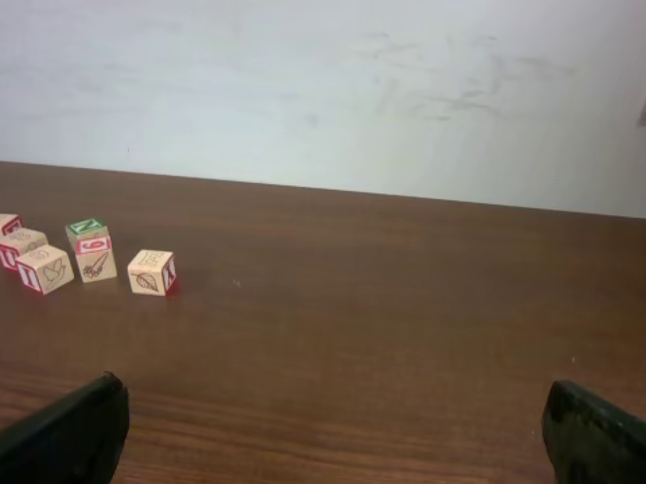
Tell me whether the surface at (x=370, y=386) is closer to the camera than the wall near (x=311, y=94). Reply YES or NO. YES
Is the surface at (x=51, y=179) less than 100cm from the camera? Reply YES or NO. YES
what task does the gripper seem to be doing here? Probably picking up or arranging the small toy blocks, though it isn't holding any yet.
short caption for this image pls Toy letter blocks on dark wood
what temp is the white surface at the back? Can't tell its temperature from a photo.
